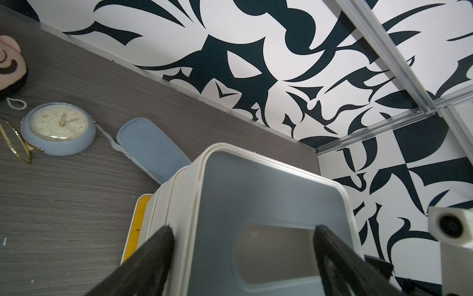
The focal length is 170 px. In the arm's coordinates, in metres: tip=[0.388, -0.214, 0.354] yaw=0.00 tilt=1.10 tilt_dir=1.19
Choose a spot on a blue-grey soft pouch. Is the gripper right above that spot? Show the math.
Blue-grey soft pouch: pixel (145, 144)
Where the gripper would land: (144, 239)
Gap right in the picture: about -0.048 m
Gap up in the picture: about 0.168 m
Picture right, in the arm's axes = (cos(yaw), sin(yaw)) = (cos(0.00), sin(0.00)) = (1.000, 0.000)
Picture up, in the arm's axes = (-sin(yaw), cos(yaw)) = (0.000, 1.000)
Move = gap right * picture right + gap up * picture up = -0.048 * (1.000, 0.000) + 0.168 * (0.000, 1.000) = (-0.048, 0.168) m
New position = tip + move = (0.388, -0.214) + (-0.048, 0.168) = (0.340, -0.046) m
Length of the move = sqrt((-0.048)^2 + 0.168^2) = 0.175 m
Lined up (within 0.02 m)? 0.175 >= 0.02, so no
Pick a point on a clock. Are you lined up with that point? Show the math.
Clock: pixel (58, 127)
Where the gripper would land: (144, 239)
Gap right in the picture: about -0.178 m
Gap up in the picture: about 0.154 m
Picture right, in the arm's axes = (cos(yaw), sin(yaw)) = (cos(0.00), sin(0.00)) = (1.000, 0.000)
Picture up, in the arm's axes = (-sin(yaw), cos(yaw)) = (0.000, 1.000)
Move = gap right * picture right + gap up * picture up = -0.178 * (1.000, 0.000) + 0.154 * (0.000, 1.000) = (-0.178, 0.154) m
New position = tip + move = (0.388, -0.214) + (-0.178, 0.154) = (0.210, -0.060) m
Length of the move = sqrt((-0.178)^2 + 0.154^2) = 0.235 m
Lined up (within 0.02 m)? 0.235 >= 0.02, so no
